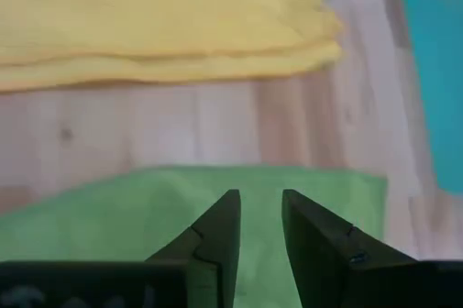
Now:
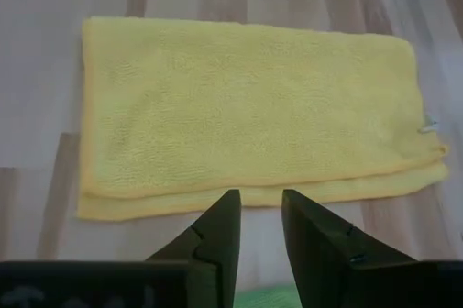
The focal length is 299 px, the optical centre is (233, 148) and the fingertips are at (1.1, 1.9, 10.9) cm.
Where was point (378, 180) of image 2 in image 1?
[269, 57]
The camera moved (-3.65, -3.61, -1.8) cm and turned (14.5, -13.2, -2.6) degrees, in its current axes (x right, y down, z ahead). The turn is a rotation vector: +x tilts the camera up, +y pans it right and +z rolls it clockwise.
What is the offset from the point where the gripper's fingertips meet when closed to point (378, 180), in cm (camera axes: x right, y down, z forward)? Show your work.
Match in image 1: (269, 57)
Lens distortion: small
Without the rotation = (269, 57) rotated by (-14.5, 13.2, 2.6) degrees = (342, 136)
Disparity in y = 136 - 180 = -44 px
Pixels from centre = 136 - 148 = -12 px
Depth = (focal length * move down - pixels from centre * move ahead) / disparity = (299 * (-3.61) - (-12) * (-1.8)) / (-44) = (-1079.39 - 21.6) / (-44) = -1100.99 / (-44) = 25.0 cm
Right of the camera = (x - centre x) * depth / focal length = (378 - 233) * 25.0 / 299 = 12.1 cm
Down from the camera = (y - centre y) * depth / focal length = (180 - 148) * 25.0 / 299 = 2.7 cm
From the fingertips = (right, down, depth) - fingertips = (12.1, 2.7, 25.0) - (1.1, 1.9, 10.9) = (11.0, 0.8, 14.1) cm
Between the fingers? no
